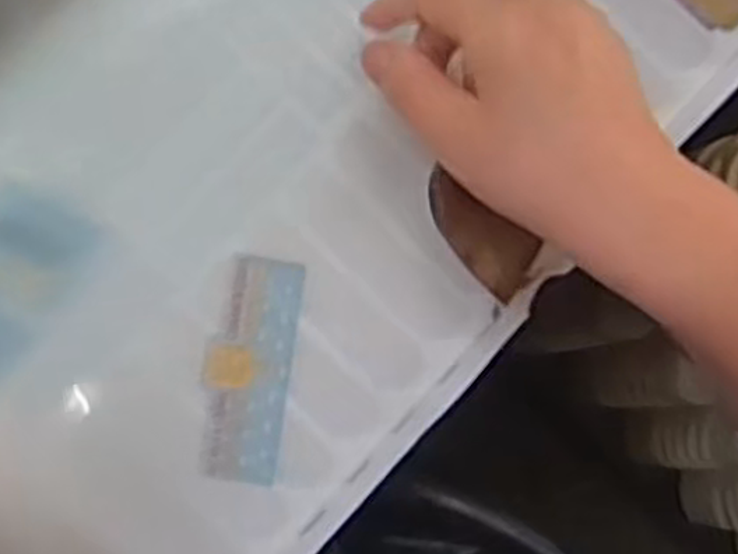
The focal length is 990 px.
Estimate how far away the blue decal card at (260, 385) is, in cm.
41.8
